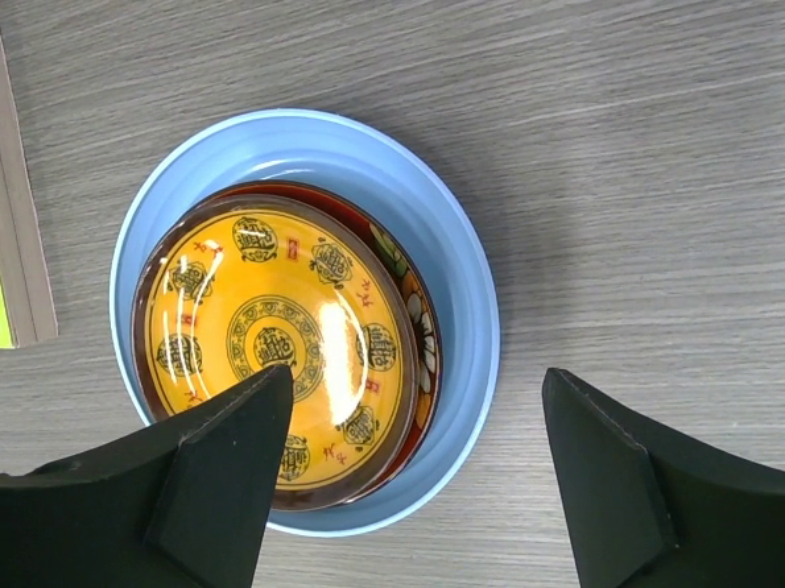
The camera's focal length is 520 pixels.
To centre the green illustrated booklet at pixel (28,313) in the photo, should the green illustrated booklet at pixel (28,313) be slid left or right, as seen from the camera?
Answer:
Right.
Which side edge, left or right, would the green illustrated booklet at pixel (28,313) leave the frame through if it took the longest horizontal path out?
Answer:
Right.
